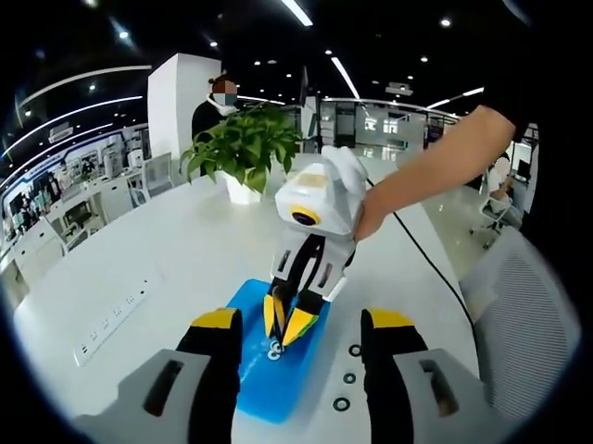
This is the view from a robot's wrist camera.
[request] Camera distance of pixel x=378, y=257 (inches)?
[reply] 15.1in.
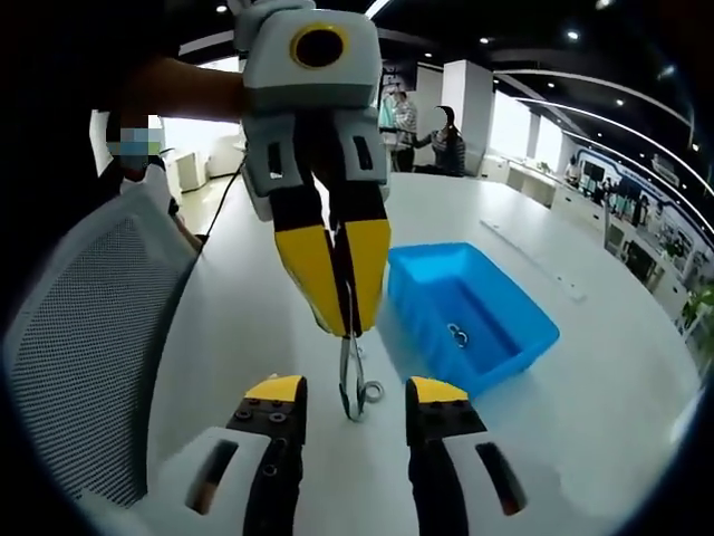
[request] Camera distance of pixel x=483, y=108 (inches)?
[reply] 124.9in.
